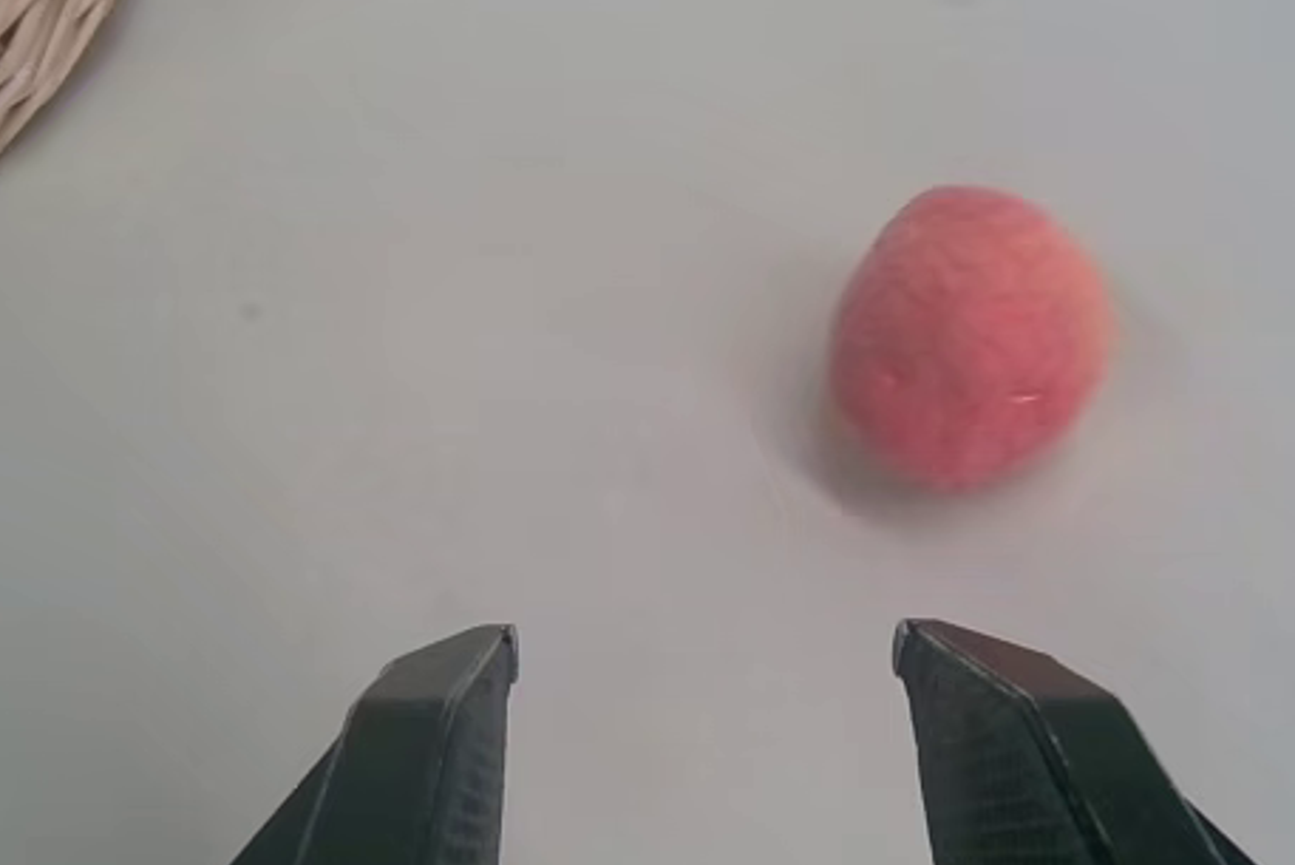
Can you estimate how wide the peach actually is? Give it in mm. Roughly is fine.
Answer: 58
